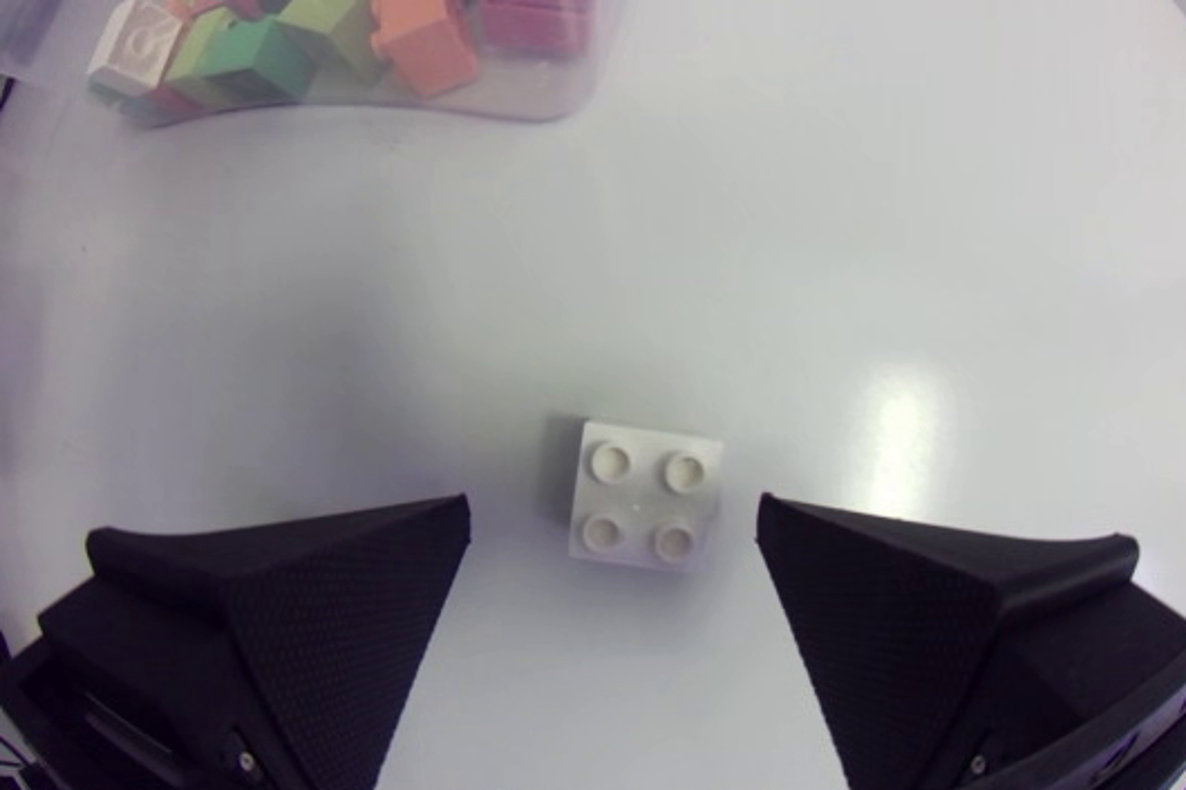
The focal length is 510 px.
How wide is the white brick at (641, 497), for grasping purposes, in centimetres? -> about 3.3 cm
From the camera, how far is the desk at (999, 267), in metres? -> about 0.128 m
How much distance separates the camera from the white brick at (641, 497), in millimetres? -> about 111 mm
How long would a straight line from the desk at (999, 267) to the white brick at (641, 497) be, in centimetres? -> about 13.4 cm
